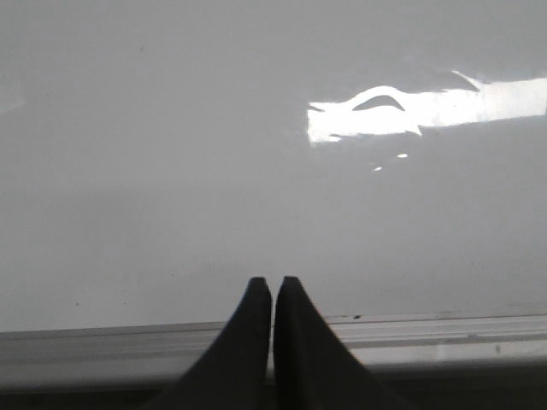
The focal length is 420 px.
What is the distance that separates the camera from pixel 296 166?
0.579 feet

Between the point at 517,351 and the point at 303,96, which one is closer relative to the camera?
the point at 517,351

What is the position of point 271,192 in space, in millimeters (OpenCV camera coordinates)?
(-1, 3, 174)

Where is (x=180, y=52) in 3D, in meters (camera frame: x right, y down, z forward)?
(-0.042, -0.059, 0.187)

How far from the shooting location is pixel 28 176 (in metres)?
0.176

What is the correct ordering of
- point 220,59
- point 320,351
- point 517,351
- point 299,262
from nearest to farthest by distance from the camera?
point 320,351 → point 517,351 → point 299,262 → point 220,59

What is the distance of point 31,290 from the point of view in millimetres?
165

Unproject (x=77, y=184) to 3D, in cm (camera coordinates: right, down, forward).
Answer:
(-8.2, -0.1, 17.5)

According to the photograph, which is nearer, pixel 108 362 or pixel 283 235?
pixel 108 362

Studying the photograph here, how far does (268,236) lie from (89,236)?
0.072 meters

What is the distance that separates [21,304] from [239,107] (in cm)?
11.7

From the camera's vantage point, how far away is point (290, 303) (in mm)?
93

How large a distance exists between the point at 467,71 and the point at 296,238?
106 mm

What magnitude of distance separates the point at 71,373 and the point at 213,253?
0.202ft

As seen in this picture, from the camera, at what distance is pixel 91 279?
0.543 ft

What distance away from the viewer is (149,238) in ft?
0.557

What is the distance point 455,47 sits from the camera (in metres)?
0.189

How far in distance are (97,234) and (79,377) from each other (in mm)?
55

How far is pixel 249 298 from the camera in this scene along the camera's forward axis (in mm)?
97

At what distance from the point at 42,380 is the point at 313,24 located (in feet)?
0.569

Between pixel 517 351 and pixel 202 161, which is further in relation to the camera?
pixel 202 161

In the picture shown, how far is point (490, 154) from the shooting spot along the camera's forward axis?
17.9cm

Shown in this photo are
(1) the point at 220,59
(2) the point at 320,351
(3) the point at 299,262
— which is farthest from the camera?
(1) the point at 220,59
